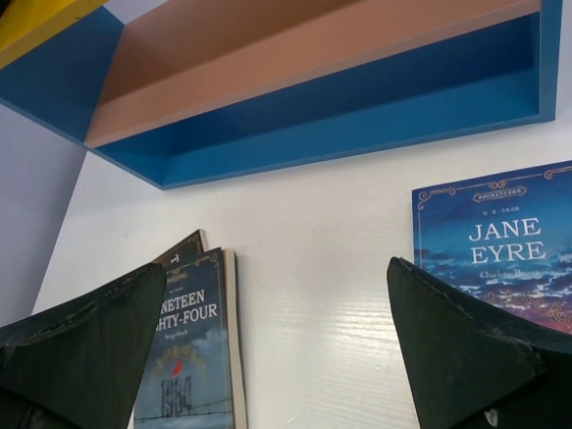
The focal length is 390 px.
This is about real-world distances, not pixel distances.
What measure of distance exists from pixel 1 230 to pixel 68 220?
103mm

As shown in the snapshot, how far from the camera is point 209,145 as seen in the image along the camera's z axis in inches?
21.88

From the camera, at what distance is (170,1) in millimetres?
482

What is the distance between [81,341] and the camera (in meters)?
0.09

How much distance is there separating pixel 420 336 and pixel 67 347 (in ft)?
0.30

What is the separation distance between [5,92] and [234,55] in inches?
9.61

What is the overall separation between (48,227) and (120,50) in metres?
0.40

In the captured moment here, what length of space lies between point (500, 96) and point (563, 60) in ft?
0.20

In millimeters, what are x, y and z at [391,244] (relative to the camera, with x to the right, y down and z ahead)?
(102, 29, 371)

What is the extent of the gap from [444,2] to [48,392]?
1.025ft

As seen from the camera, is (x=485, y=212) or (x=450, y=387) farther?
(x=485, y=212)

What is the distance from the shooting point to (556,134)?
330mm

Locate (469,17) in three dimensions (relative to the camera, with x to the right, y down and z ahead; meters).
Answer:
(0.123, -0.132, 0.258)

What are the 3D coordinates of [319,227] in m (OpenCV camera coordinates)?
(0.036, 0.014, 0.421)

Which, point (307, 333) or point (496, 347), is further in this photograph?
point (307, 333)

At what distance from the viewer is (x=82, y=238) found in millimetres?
663

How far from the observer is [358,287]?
37.2 centimetres

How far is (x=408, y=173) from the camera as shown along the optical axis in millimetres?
391

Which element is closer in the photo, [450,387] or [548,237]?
[450,387]

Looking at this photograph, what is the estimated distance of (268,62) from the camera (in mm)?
349

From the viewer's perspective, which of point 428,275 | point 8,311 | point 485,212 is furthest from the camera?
point 8,311

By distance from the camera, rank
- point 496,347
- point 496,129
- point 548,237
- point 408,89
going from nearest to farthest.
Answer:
point 496,347, point 548,237, point 496,129, point 408,89

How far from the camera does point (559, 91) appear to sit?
34.2cm
